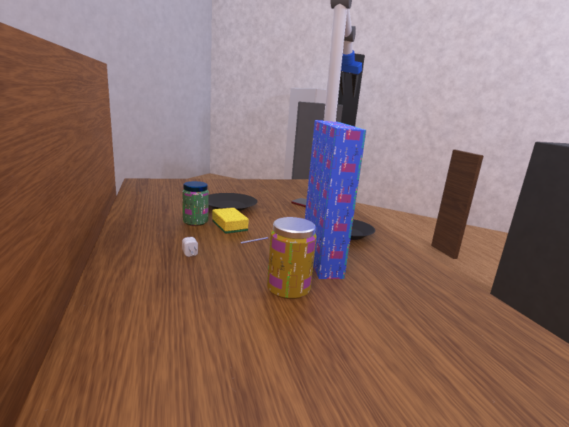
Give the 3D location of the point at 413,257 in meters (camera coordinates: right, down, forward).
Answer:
(0.317, 0.109, 0.868)

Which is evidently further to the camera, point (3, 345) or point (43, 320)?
point (43, 320)

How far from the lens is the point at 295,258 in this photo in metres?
0.616

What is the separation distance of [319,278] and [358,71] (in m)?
1.017

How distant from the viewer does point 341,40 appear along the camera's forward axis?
1.164 m

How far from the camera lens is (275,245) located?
2.044 ft

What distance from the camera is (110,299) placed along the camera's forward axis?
0.600 metres

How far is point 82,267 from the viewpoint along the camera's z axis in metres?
0.830

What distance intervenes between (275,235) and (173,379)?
0.275m

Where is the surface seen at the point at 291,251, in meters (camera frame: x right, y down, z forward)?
(0.013, 0.066, 0.611)

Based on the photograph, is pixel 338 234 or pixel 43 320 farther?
pixel 338 234

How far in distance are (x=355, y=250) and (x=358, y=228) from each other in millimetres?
144

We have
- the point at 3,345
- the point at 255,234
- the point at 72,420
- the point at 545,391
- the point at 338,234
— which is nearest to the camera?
the point at 72,420

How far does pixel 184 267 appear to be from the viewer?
28.65 inches

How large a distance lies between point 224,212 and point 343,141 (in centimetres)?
44.8

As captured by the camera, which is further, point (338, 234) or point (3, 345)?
point (338, 234)

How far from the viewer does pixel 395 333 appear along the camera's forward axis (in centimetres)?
57.4

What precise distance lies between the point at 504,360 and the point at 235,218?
25.51 inches

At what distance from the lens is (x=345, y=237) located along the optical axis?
70.5 cm

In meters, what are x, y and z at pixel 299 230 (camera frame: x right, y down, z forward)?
(0.026, 0.030, 0.607)

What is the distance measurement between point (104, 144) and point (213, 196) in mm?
390

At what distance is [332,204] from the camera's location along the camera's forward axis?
0.678 metres

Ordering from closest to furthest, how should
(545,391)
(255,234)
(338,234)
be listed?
(545,391) < (338,234) < (255,234)
